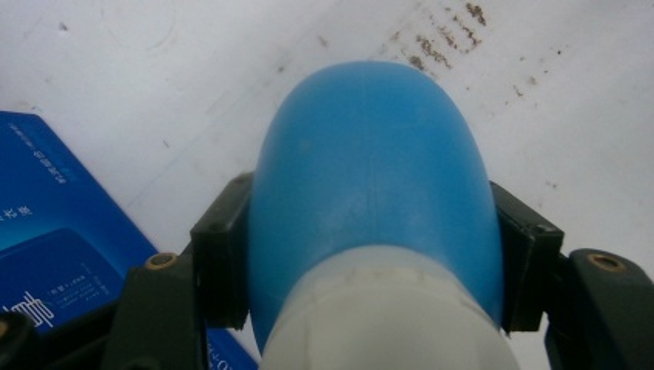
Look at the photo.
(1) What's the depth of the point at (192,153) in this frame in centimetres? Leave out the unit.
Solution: 22.8
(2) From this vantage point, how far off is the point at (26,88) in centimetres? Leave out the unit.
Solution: 22.9
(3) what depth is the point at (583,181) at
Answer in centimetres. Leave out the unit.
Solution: 21.5
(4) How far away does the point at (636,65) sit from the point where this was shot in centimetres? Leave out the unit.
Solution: 20.2
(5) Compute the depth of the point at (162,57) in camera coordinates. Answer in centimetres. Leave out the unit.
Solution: 22.0
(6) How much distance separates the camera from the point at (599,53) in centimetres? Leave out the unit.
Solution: 20.3
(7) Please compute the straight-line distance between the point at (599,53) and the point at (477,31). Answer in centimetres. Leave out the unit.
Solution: 7.5
